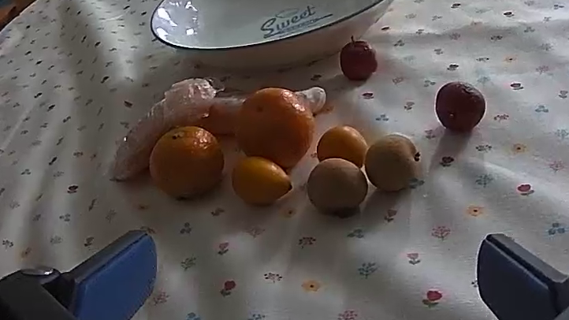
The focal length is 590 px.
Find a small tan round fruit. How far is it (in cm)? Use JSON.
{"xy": [335, 184], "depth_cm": 26.7}
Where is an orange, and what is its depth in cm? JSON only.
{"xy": [186, 160], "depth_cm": 29.5}
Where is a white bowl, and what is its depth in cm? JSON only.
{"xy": [287, 3], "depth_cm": 48.6}
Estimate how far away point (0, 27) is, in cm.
70.4
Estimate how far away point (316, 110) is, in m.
0.344
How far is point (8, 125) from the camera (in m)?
0.434
